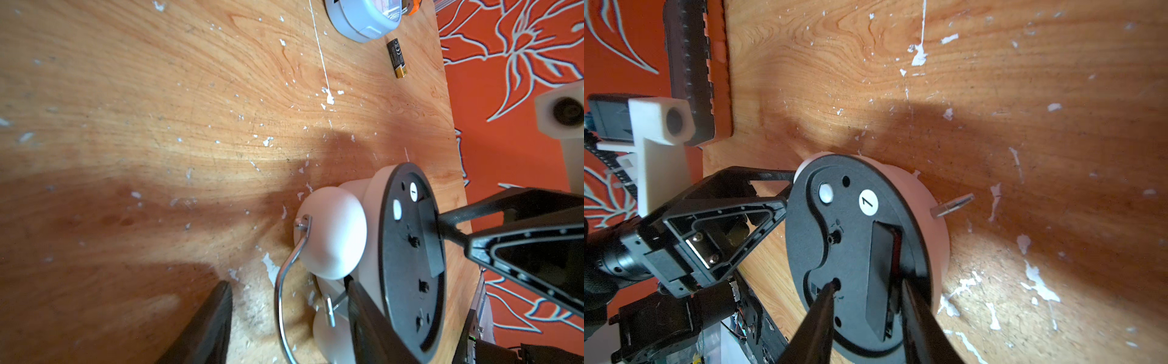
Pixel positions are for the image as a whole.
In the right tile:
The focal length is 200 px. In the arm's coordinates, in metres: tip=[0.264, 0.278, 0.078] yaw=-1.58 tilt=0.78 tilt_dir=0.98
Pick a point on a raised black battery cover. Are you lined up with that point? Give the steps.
Raised black battery cover: pixel (881, 271)
Where the gripper would land, going straight down: (883, 285)
Gap right in the image ≈ -0.001 m
Gap up in the image ≈ 0.006 m
Image right, in the arm's axes = (cos(yaw), sin(yaw)) = (cos(-1.58), sin(-1.58)) = (-0.009, -1.000)
Image up, in the arm's axes = (-sin(yaw), cos(yaw)) = (1.000, -0.009)
Move = gap right · image right + gap up · image up = -0.001 · (-0.009, -1.000) + 0.006 · (1.000, -0.009) = (0.006, 0.001) m
New position = tip + move = (0.264, 0.278) + (0.006, 0.001) = (0.270, 0.279) m
Length of the move = √(0.006² + 0.001²) = 0.006 m
Lined up (within 0.02 m)? 0.006 < 0.02, so yes
